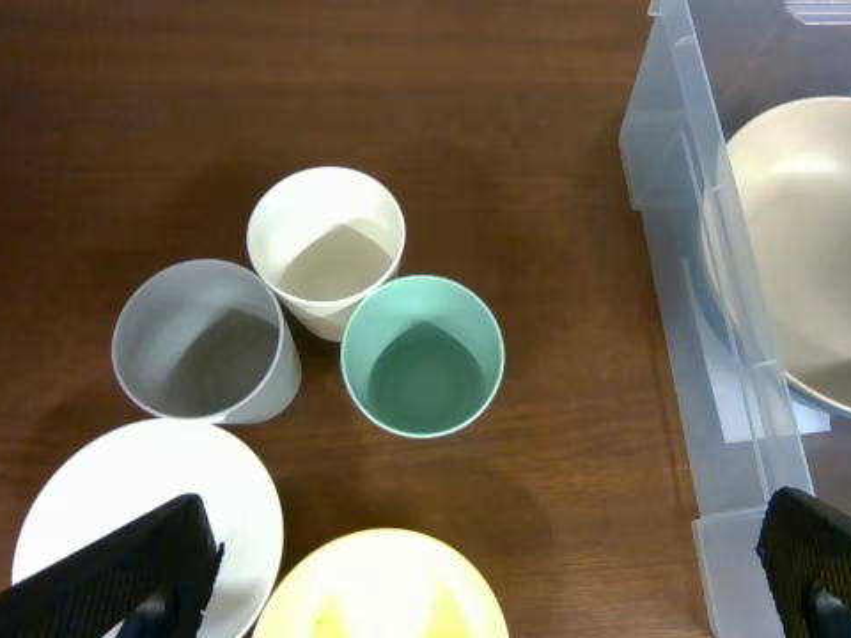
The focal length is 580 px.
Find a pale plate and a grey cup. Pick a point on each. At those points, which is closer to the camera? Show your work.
Pale plate: pixel (160, 459), depth ≈ 29.3 cm
Grey cup: pixel (202, 348), depth ≈ 32.3 cm
Depths: 29.3 < 32.3
Answer: pale plate
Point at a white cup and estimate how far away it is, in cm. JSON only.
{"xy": [325, 222], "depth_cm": 33.0}
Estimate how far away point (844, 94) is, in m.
0.407
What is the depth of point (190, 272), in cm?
27.5
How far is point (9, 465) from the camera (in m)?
0.315
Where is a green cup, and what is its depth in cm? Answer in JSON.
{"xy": [424, 344], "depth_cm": 34.3}
